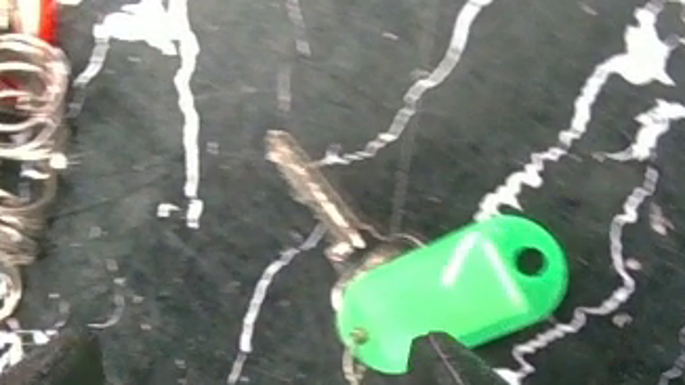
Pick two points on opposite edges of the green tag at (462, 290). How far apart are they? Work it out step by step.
Actual size ≈ 4.8 cm
Opposite edges: (343, 338), (562, 250)
Apparent size = √((562 − 343)² + (338 − 250)²) = 236 px
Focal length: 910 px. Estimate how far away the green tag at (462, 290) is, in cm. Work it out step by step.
Depth = focal length × actual size / apparent size = 910 × 4.8 / 236 = 18.5 cm
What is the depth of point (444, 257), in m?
0.179
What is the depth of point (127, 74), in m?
0.215
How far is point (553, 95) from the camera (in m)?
0.167
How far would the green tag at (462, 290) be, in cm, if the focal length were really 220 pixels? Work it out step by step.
Depth = focal length × actual size / apparent size = 220 × 4.8 / 236 = 4.5 cm
